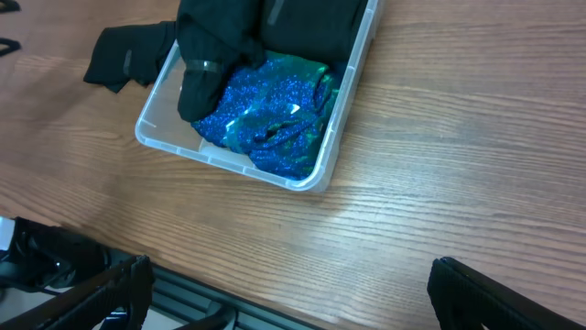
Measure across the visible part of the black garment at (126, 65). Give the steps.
Actual size ≈ 15.0 cm
Edges: (117, 92), (140, 26)
Size in pixels = sqrt((140 - 117)^2 + (92 - 26)^2) = 70 px
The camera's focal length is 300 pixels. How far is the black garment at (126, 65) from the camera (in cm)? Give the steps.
Distance from the camera = focal length * actual size / size in pixels = 300 * 15.0 / 70 = 64.3 cm
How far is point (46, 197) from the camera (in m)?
0.619
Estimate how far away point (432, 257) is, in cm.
38.3
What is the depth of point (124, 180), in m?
0.570
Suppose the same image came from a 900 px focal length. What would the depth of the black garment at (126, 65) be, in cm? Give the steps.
Distance from the camera = focal length * actual size / size in pixels = 900 * 15.0 / 70 = 192.9 cm
